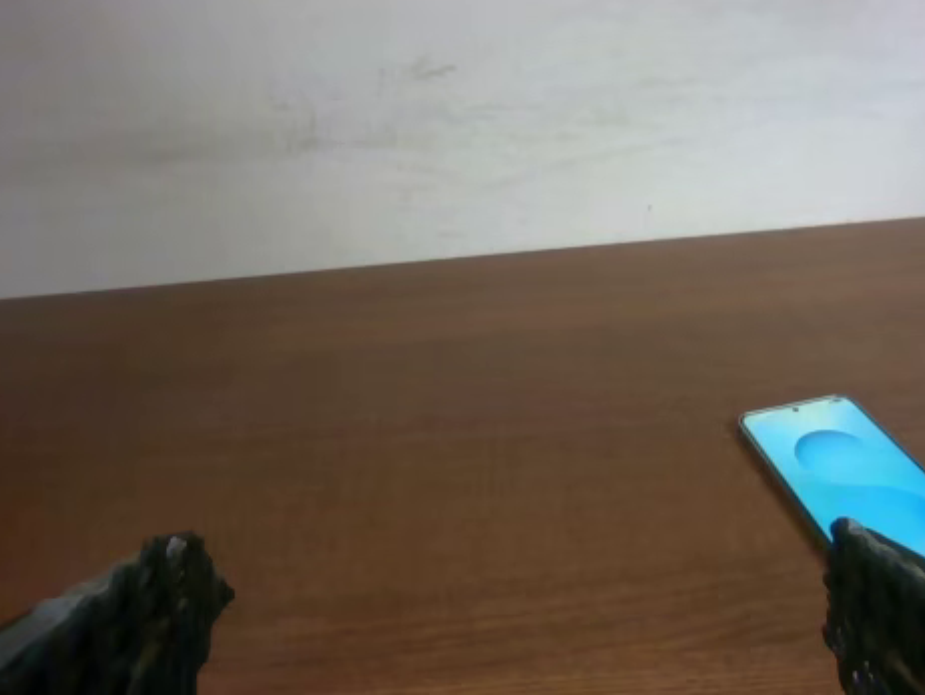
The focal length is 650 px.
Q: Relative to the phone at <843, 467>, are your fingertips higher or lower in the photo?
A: In the photo, the fingertips appear lower than the phone at <843, 467>.
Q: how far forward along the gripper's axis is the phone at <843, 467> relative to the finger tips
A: 7.9 inches along the approach axis.
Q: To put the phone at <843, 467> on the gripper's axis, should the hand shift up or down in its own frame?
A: It's down in the gripper's frame.
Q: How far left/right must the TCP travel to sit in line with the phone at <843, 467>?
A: Something like 6.5 inches to the right.
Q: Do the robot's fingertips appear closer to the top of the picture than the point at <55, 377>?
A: No.
